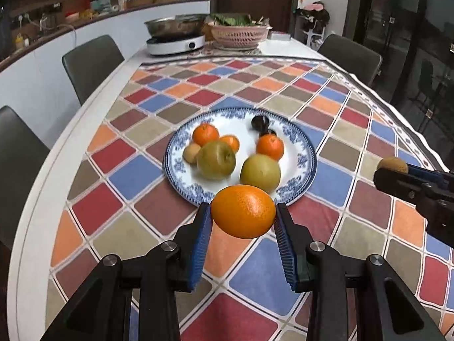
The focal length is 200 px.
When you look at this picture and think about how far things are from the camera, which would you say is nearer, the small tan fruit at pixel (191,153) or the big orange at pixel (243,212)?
the big orange

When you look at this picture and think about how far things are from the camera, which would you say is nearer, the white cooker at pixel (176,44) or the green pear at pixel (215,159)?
the green pear

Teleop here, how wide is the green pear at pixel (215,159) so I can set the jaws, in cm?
4.8 cm

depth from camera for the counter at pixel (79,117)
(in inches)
14.8 in

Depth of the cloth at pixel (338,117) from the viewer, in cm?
39.8 cm

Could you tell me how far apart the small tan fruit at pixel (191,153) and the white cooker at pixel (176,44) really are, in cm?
58.0 cm

